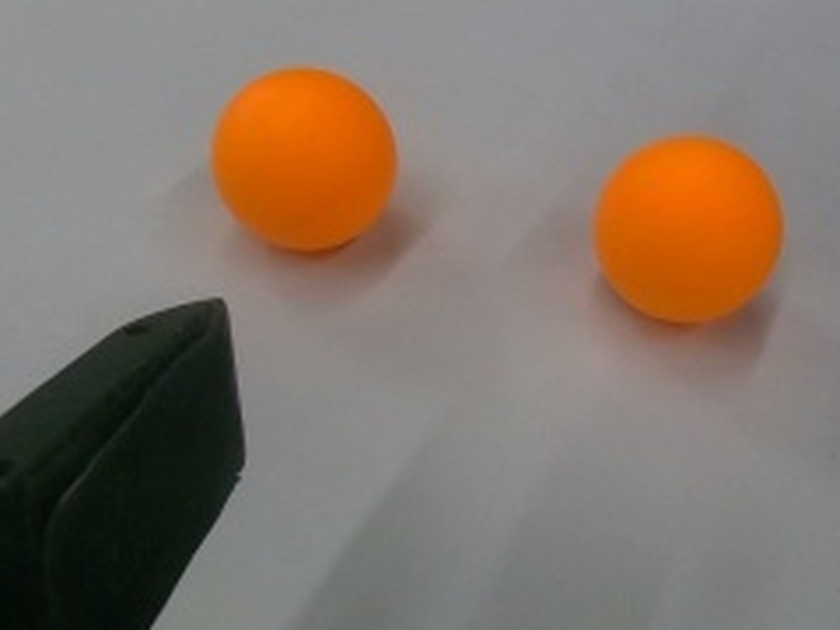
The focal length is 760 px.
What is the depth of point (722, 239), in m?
0.149
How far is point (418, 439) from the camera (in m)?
0.147
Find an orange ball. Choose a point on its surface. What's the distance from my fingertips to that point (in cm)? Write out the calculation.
Where the fingertips would meet: at (579, 330), depth ≈ 11.4 cm
Orange ball: at (306, 141), depth ≈ 15.4 cm
Forward = object depth - fingertip depth = 15.4 - 11.4 = 4.0 cm
Right of the fingertips ≈ -5.2 cm
Down from the fingertips ≈ -3.6 cm
Distance = √(forward² + right² + down²) = √(4.0² + (-5.2)² + (-3.6)²) = 7.5 cm
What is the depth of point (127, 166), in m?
0.191
